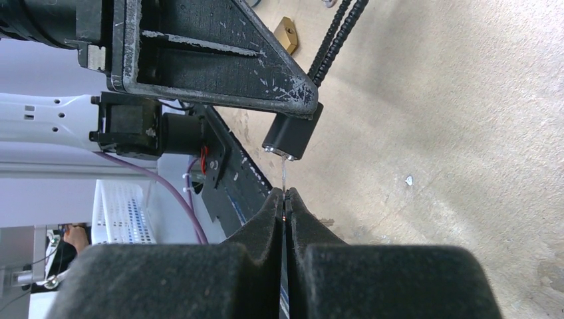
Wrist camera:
[request] Which is the more faraway one, point x=384, y=135 or point x=471, y=44? Reply in plain English.
[reply] In this photo, of point x=384, y=135 and point x=471, y=44, the more distant one is point x=384, y=135.
[request] At what distance from the camera does point x=209, y=232 appear? Answer in cm. Reply in plain English.
[reply] Measured from the camera, point x=209, y=232 is 43.5 cm away.
[request] Measure how far point x=503, y=117 and point x=384, y=135 are from each other. Answer in cm. Reply in plain English.
[reply] distance from point x=503, y=117 to point x=384, y=135 is roughly 6.9 cm
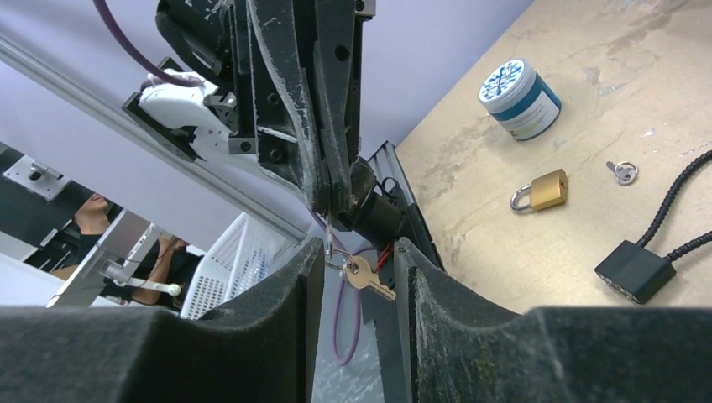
[request] Which is the more faraway one, point x=408, y=150 or point x=552, y=271? Reply in plain English.
[reply] In this photo, of point x=408, y=150 and point x=552, y=271, the more distant one is point x=408, y=150.
[request] At what distance from the camera does point x=184, y=295 appear? Answer in cm. Reply in plain English.
[reply] Measured from the camera, point x=184, y=295 is 152.0 cm away.
[request] Measure how far point x=569, y=152 and point x=440, y=125 are from each other. Answer in cm. Reply in plain English.
[reply] distance from point x=569, y=152 to point x=440, y=125 is roughly 28.8 cm
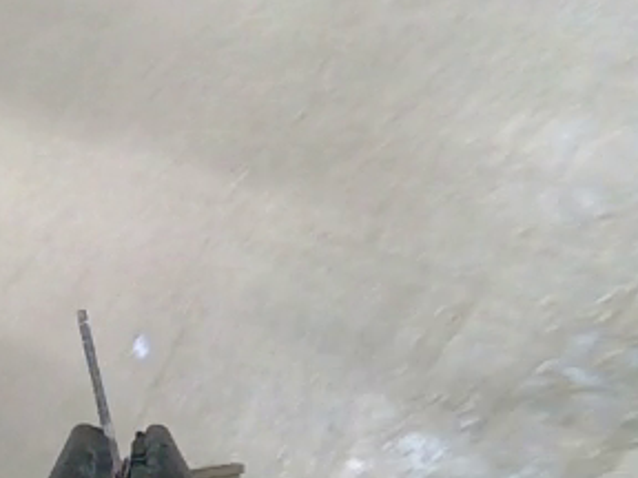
[request] Which is the more faraway one, point x=373, y=235 or point x=145, y=32? Reply in plain English.
[reply] In this photo, of point x=373, y=235 and point x=145, y=32, the more distant one is point x=145, y=32.
[request] At what distance from the camera does point x=368, y=390 appear? Answer in cm. Reply in plain English.
[reply] Measured from the camera, point x=368, y=390 is 20.9 cm away.
[request] Measure how far point x=373, y=235 and point x=382, y=350 are from each other. Answer in cm. Reply in plain English.
[reply] distance from point x=373, y=235 to point x=382, y=350 is roughly 2.4 cm
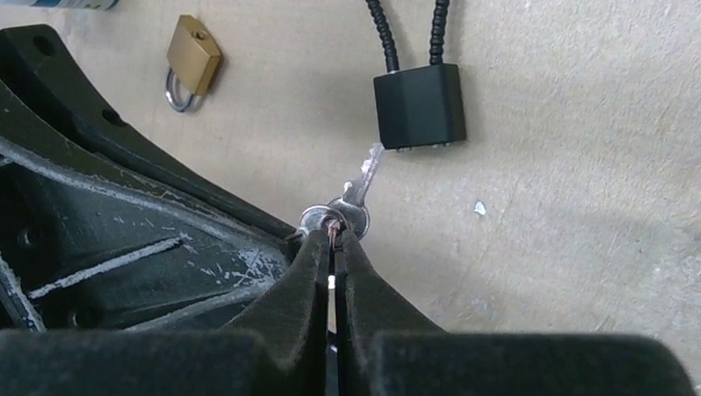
[request] Which is the more faraway one, point x=650, y=292 or point x=410, y=381? Reply in plain English.
[reply] In this photo, of point x=650, y=292 and point x=410, y=381, the more distant one is point x=650, y=292.
[request] At what distance from the camera does point x=383, y=186 appear? Answer in cm. Reply in plain English.
[reply] Measured from the camera, point x=383, y=186 is 24.5 cm away.
[request] Measure how far point x=410, y=381 and point x=595, y=29 are from each other. Answer in cm. Reply in plain English.
[reply] distance from point x=410, y=381 to point x=595, y=29 is roughly 17.6 cm
